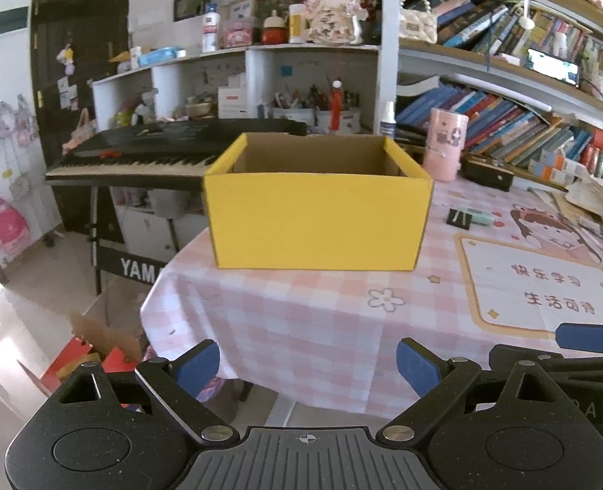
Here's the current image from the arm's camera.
Question: Estimate the camera's range to the spot at pixel column 496, row 264. Measure in inches.
Answer: roughly 14.5 inches

Question: How far is the spot at pixel column 226, row 52 from where the picture was taken? Measure in inches.
Answer: roughly 31.7 inches

Question: the depth at the spot at pixel column 329, row 202? Measure in inches.
Answer: roughly 12.1 inches

Question: What is the depth value of the spot at pixel column 254, row 341? Measure in inches.
Answer: roughly 14.6 inches

Question: I'd like the distance from the camera to the spot at pixel column 252, row 397. Measure in inches.
Answer: roughly 37.5 inches

Question: The spot at pixel column 459, row 37 is less than 40 inches from camera, true? (yes/no)
Answer: yes

Question: What depth does the camera see the spot at pixel column 554, row 294 at? Measure in inches.
Answer: roughly 12.3 inches

Question: dist the spot at pixel column 554, row 294 to the spot at pixel column 254, row 341? Measure in inches.
Answer: roughly 16.1 inches

